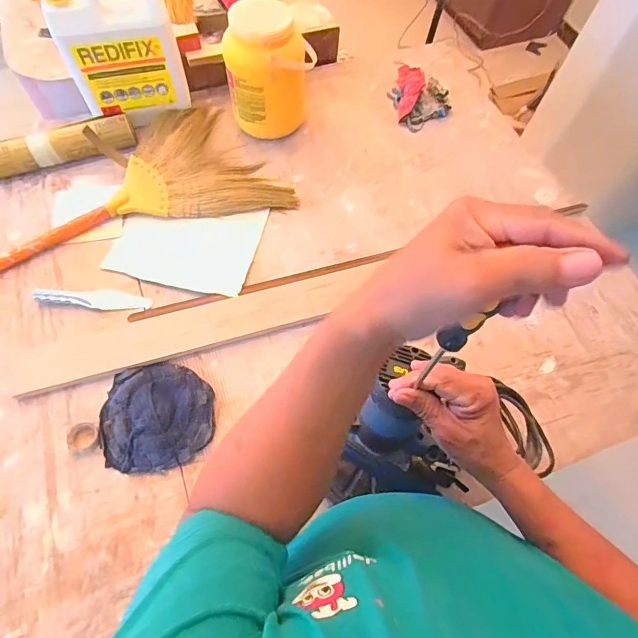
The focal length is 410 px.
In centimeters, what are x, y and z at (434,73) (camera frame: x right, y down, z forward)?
(31.0, -65.7, 109.1)

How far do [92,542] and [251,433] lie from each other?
445 mm

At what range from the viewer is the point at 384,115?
39.74 inches

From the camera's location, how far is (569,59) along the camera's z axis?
1.653 metres

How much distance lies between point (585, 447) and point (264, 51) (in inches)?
34.94

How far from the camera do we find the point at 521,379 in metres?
0.704

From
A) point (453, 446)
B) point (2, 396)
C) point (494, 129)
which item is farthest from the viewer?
point (494, 129)

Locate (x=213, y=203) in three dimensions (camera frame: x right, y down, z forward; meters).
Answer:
(-0.214, -0.235, 0.831)

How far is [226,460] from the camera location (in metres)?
0.303

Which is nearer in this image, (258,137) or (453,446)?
(453,446)

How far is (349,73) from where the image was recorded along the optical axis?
3.512 feet

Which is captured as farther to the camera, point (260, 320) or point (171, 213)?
point (171, 213)

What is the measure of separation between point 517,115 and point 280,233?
6.277 ft

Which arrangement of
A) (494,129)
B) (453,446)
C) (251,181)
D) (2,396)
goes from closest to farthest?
(453,446)
(2,396)
(251,181)
(494,129)

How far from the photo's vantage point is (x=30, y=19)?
3.189 feet

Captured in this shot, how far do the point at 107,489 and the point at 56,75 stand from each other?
2.926 feet

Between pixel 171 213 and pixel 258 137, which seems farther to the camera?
pixel 258 137

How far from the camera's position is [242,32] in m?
0.780

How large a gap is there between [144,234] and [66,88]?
44.4cm

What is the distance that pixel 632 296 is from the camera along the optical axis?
2.599 feet

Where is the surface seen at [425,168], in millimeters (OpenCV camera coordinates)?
(241, -341, 926)

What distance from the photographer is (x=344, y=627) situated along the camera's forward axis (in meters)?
0.202

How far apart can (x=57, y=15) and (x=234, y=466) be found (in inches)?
34.57
